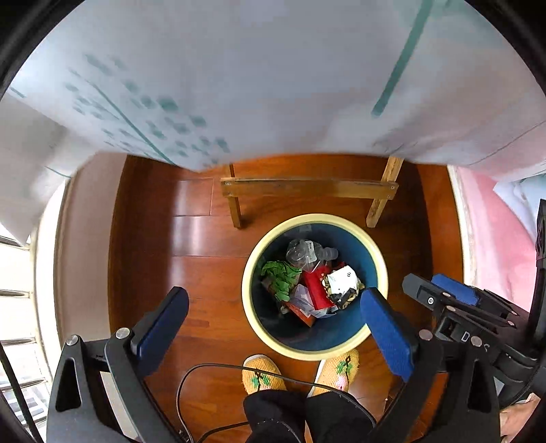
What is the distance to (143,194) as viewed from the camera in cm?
61.0

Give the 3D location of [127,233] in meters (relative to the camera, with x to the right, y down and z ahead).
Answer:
(-0.485, 0.009, 0.584)

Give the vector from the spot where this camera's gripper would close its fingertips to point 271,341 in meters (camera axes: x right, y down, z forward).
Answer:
(0.000, 0.133, 0.156)

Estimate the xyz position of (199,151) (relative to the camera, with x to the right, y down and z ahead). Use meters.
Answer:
(-0.039, -0.043, 0.103)

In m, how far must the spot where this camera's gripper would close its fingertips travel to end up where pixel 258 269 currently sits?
0.226

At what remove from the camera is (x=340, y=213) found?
1.917 ft

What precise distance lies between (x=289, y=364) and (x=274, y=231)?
425mm

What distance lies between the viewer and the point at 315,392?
0.436m

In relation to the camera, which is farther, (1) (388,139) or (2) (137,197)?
(2) (137,197)

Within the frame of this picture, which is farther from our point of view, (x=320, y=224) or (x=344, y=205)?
(x=344, y=205)

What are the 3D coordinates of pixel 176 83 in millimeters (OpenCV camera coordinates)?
(-34, -52, 55)

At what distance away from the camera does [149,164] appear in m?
0.631

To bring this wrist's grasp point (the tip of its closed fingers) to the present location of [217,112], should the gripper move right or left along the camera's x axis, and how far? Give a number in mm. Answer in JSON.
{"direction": "left", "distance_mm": 22}

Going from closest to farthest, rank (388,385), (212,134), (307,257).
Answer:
(212,134), (307,257), (388,385)

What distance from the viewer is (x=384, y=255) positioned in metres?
0.558

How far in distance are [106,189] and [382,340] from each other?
70.4 cm

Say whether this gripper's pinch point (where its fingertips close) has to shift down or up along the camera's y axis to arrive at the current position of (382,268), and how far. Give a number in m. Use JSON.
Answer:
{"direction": "down", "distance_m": 0.028}

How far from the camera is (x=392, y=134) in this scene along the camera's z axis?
3.34 inches

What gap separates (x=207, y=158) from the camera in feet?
0.361

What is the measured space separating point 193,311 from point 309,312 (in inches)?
13.12

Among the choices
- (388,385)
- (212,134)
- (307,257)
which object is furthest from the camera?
(388,385)

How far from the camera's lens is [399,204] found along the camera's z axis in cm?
58.5

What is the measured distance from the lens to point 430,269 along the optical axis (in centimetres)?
54.1

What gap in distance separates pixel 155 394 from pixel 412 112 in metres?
0.891

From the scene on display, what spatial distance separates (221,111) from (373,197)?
465 millimetres

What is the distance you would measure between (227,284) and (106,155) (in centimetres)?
54.4
